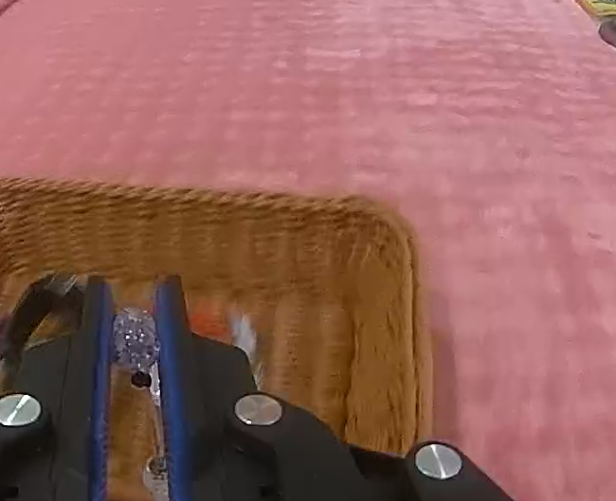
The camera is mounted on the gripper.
quick q: the wicker basket at (x=383, y=299) under 70 centimetres from the cam?

Yes.

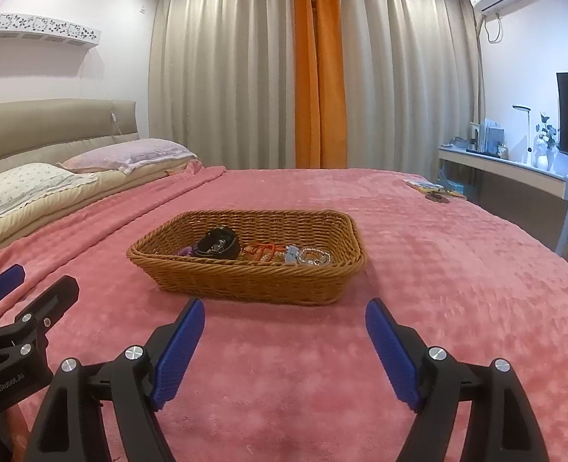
quick q: the wicker basket at (x=247, y=276) under 58 centimetres from the cam?

Yes.

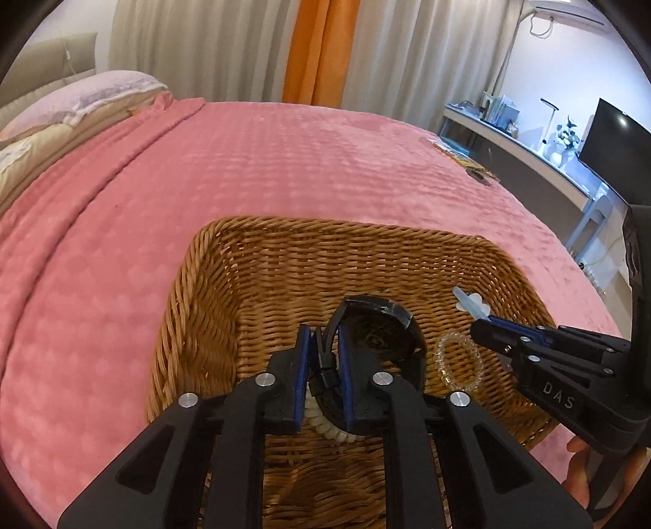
quick q: the black watch at (x=382, y=330) under 28 centimetres from the cam?

Yes.

